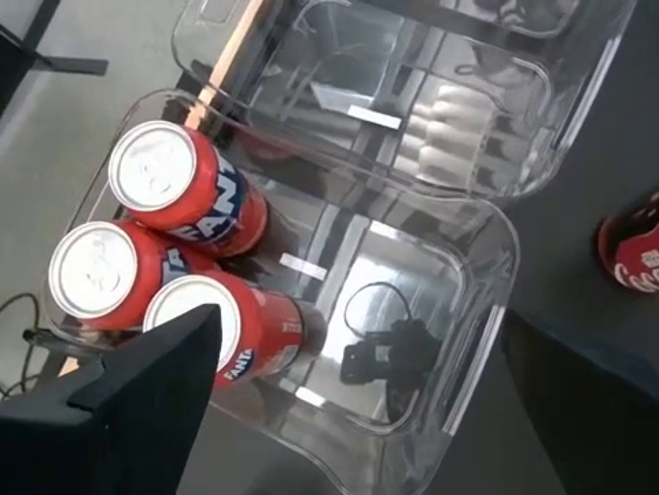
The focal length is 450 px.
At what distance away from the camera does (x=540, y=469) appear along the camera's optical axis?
309 millimetres

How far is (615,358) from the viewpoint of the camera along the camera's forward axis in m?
0.08

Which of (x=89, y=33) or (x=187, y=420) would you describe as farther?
(x=89, y=33)

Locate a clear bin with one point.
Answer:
(430, 323)

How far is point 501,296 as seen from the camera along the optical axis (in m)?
0.24

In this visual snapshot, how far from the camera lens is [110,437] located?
0.06 meters

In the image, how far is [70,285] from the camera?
0.810ft

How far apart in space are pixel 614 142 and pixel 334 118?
0.22 m

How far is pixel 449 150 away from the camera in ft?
1.18

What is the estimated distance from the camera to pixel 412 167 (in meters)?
0.36

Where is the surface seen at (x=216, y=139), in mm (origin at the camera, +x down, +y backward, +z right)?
(-92, -377, -97)

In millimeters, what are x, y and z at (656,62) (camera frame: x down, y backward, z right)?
(-144, -348, 255)

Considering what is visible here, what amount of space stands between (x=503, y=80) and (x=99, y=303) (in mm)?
338

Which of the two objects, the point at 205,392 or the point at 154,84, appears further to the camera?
the point at 154,84

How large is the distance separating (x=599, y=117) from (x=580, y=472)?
1.129ft

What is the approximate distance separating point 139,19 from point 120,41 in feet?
0.32

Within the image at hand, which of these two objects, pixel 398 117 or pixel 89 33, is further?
pixel 89 33

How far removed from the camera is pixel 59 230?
1.38 metres
